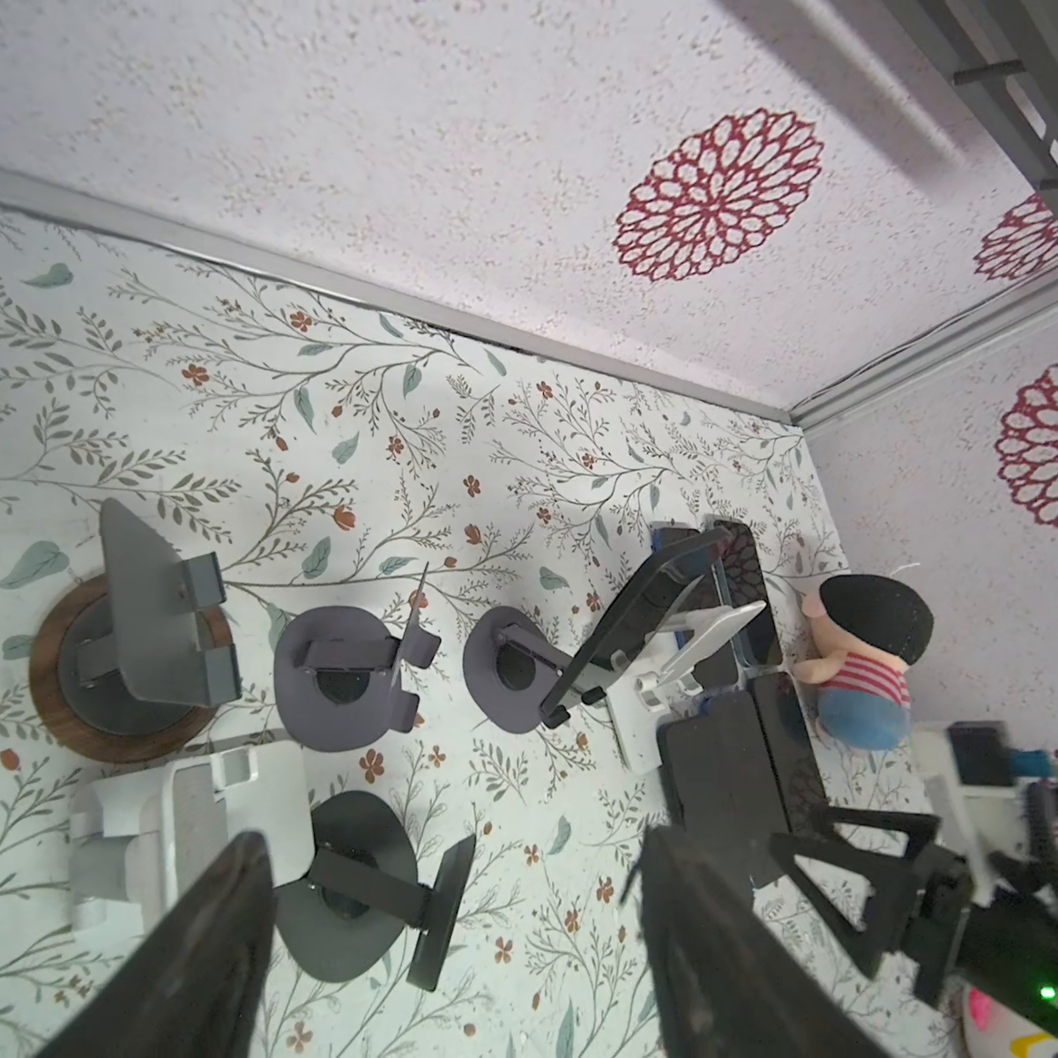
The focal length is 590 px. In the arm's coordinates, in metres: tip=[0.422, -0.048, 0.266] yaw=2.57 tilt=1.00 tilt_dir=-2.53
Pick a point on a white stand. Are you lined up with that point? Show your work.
White stand: pixel (153, 824)
Spot straight below the gripper: (192, 833)
Gap right in the image ≈ -0.029 m
Gap up in the image ≈ 0.004 m
Image right, in the arm's axes = (cos(yaw), sin(yaw)) = (cos(2.57), sin(2.57)) = (-0.841, 0.541)
Image up, in the arm's axes = (-sin(yaw), cos(yaw)) = (-0.541, -0.841)
Move = gap right * image right + gap up * image up = -0.029 * (-0.841, 0.541) + 0.004 * (-0.541, -0.841) = (0.022, -0.019) m
Goal = tip + move = (0.422, -0.048) + (0.022, -0.019) = (0.444, -0.067) m
Length of the move = sqrt(0.022^2 + (-0.019)^2) = 0.029 m
Lined up (within 0.02 m)? 0.029 >= 0.02, so no
